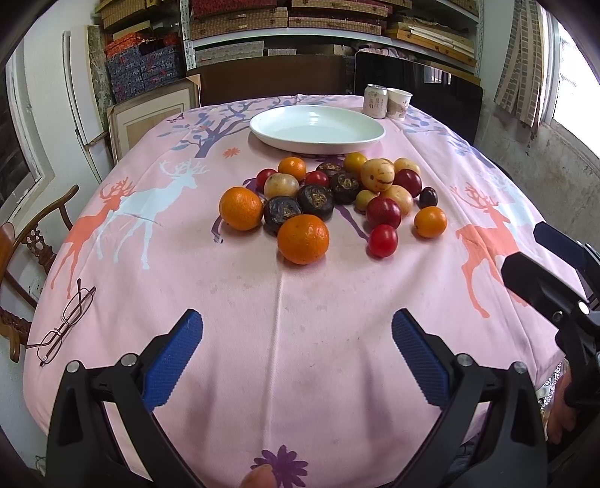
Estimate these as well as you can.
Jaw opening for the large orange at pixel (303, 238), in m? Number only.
0.046
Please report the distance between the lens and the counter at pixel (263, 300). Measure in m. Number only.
0.188
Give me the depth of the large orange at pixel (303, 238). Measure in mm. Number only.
192
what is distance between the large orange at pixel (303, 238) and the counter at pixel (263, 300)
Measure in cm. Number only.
6.2
